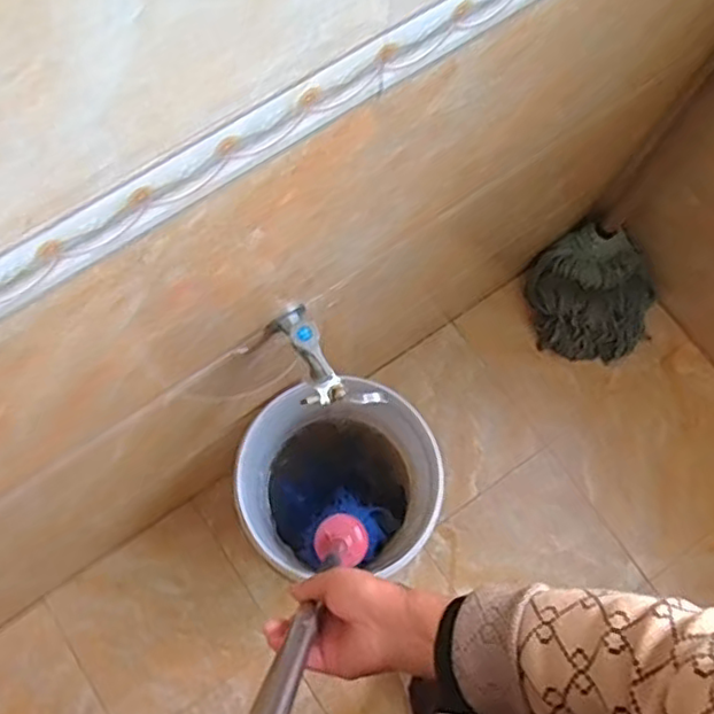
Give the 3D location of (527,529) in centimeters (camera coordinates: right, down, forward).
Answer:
(31.0, 31.4, 128.3)

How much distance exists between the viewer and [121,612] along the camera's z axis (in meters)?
1.200

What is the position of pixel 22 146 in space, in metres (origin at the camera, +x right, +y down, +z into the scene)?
(-0.157, -0.099, 0.331)

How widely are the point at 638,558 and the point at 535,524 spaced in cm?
19.6

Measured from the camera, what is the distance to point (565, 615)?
0.429 metres

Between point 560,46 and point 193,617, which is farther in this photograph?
point 193,617

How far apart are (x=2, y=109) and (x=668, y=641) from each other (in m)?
0.419

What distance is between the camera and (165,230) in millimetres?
473

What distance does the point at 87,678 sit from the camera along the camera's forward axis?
1172mm

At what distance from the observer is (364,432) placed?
1.217 m

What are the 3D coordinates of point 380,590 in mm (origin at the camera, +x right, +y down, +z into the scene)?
(18, 176, 531)

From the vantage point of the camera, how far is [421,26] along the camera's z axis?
456 millimetres

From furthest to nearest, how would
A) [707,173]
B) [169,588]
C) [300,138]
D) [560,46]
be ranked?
[169,588] > [707,173] > [560,46] > [300,138]

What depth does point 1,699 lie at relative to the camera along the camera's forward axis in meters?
1.161

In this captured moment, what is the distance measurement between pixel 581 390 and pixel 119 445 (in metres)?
0.897

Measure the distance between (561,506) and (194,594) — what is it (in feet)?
2.215

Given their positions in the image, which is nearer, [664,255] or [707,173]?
[707,173]

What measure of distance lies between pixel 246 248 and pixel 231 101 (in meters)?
0.184

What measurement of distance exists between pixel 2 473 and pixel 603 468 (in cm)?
102.4

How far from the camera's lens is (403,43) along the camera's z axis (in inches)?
17.98

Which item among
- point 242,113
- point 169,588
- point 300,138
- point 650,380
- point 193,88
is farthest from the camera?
point 650,380

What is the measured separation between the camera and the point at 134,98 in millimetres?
349

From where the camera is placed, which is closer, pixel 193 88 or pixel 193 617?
pixel 193 88
